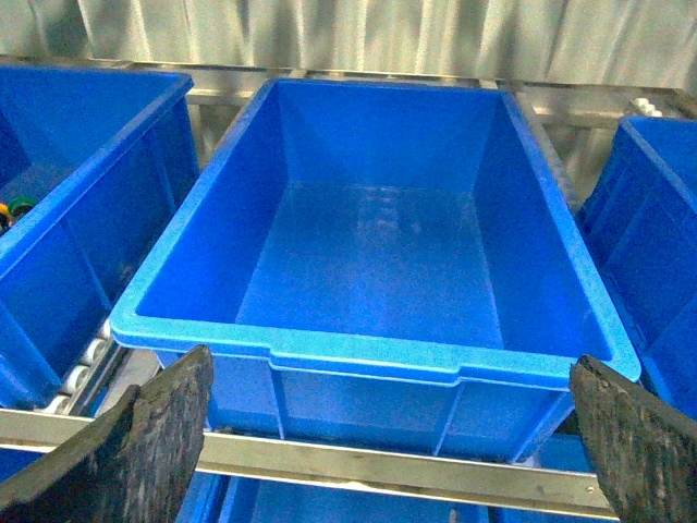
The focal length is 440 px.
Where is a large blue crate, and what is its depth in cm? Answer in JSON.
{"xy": [374, 256], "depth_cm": 60.6}
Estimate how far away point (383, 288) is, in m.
0.559
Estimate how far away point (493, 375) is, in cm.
25.3
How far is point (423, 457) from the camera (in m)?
0.349
